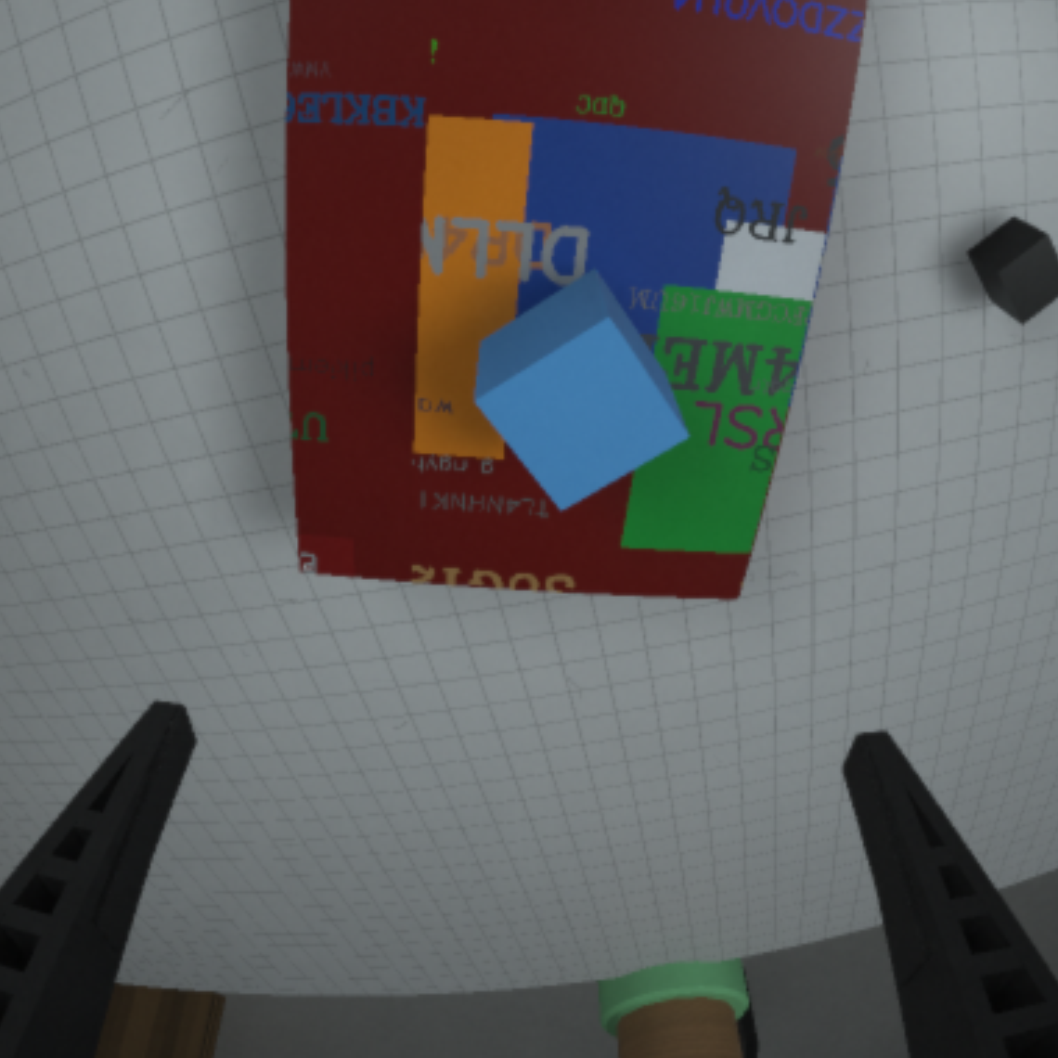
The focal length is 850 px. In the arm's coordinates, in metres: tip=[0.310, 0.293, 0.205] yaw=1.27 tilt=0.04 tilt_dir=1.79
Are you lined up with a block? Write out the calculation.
Block: pixel (577, 391)
Spot straight below the gripper: (517, 391)
Error right in the image ≈ 0.012 m
Error up in the image ≈ 0.016 m
Image right, in the arm's axes = (cos(yaw), sin(yaw)) = (cos(1.27), sin(1.27)) = (0.296, 0.955)
Image up, in the arm's axes = (-sin(yaw), cos(yaw)) = (-0.955, 0.296)
Move = error right · image right + error up · image up = 0.012 · (0.296, 0.955) + 0.016 · (-0.955, 0.296) = (-0.012, 0.016) m
New position = tip + move = (0.310, 0.293) + (-0.012, 0.016) = (0.298, 0.309) m
Distance to move = √((-0.012)² + 0.016²) = 0.02000 m
Lined up (within 0.02 m)? 0.02000 ≥ 0.02, so no
